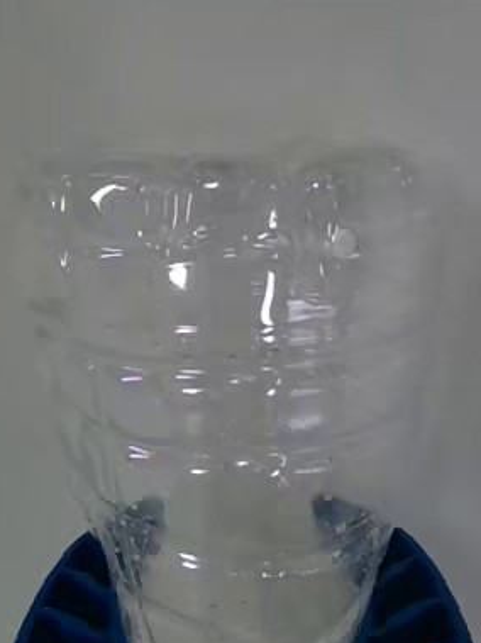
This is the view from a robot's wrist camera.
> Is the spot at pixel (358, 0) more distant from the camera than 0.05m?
Yep.
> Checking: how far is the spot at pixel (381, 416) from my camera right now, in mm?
Approx. 137mm.
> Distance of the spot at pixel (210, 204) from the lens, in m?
Approx. 0.140m.
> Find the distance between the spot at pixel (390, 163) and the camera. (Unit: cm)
Approx. 11.6cm.
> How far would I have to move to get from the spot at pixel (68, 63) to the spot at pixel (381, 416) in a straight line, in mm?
Approx. 104mm.
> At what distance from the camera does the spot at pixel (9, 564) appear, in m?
Approx. 0.232m.
